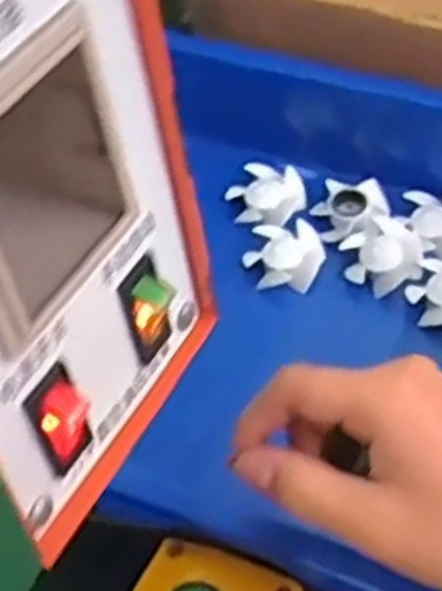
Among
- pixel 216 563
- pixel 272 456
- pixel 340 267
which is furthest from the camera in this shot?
pixel 340 267

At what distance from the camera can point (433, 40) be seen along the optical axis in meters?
0.535

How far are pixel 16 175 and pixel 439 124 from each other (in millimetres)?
390

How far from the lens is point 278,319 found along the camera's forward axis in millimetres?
569

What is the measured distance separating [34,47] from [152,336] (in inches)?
3.57

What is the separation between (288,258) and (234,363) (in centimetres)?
6.9

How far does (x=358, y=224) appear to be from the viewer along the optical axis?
58.5 centimetres

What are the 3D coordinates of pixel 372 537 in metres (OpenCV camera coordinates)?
(0.053, 0.084, 0.348)

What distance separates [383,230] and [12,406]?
386 mm

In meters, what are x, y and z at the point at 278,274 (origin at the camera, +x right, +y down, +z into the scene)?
(0.034, -0.012, 0.570)

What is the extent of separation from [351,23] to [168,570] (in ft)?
1.025

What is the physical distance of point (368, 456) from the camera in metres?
0.354

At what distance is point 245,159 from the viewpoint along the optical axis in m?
0.642

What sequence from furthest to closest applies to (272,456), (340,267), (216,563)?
(340,267) > (216,563) > (272,456)

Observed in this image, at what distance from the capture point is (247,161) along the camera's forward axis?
0.636 metres

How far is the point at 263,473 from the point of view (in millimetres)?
366

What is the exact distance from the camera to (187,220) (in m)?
0.258

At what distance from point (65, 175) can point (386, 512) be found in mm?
179

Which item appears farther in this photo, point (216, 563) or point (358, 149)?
point (358, 149)

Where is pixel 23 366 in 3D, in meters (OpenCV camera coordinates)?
(-0.042, 0.015, 0.219)

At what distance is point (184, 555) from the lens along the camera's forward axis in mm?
429
